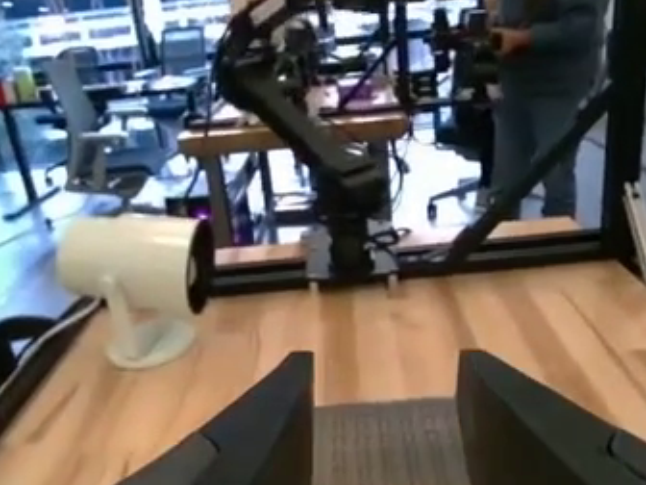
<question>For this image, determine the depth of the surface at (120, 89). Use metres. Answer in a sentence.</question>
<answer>The depth is 3.88 meters.</answer>
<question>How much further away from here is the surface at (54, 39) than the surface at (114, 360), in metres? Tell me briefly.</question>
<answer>Close to 3.59 meters.</answer>
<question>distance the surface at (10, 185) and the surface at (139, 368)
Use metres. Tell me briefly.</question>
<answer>About 4.46 meters apart.</answer>
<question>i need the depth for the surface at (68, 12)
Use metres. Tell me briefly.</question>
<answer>4.27 meters, roughly.</answer>
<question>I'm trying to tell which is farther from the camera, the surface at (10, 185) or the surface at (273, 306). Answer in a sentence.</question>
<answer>The farther one is the surface at (10, 185).</answer>
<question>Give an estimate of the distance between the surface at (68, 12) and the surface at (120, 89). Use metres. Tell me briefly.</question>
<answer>About 0.86 meters.</answer>
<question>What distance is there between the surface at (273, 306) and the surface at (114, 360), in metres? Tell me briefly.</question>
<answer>Estimated: 0.21 meters.</answer>
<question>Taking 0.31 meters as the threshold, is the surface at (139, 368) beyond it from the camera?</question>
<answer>yes</answer>
